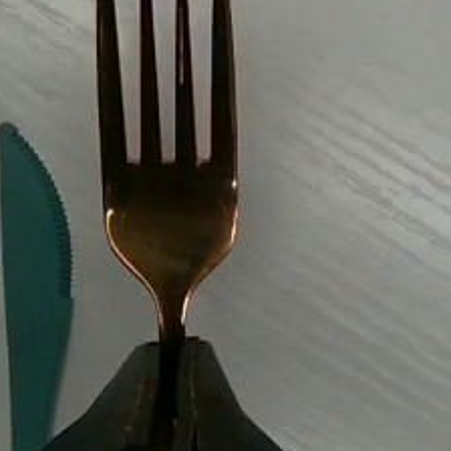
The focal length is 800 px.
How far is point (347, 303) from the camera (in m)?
0.174
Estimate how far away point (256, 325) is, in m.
0.174
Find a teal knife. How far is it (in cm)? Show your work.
Pixel: (35, 228)
Edges: (5, 294), (72, 291)
Size in the image = sqrt((72 - 5)**2 + (294 - 291)**2) = 67 px
True size ~ 1.4 cm
Distance from the camera = focal length * true size / size in the image = 800 * 1.4 / 67 = 16.7 cm
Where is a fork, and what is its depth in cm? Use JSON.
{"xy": [170, 208], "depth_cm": 14.1}
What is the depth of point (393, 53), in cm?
16.2
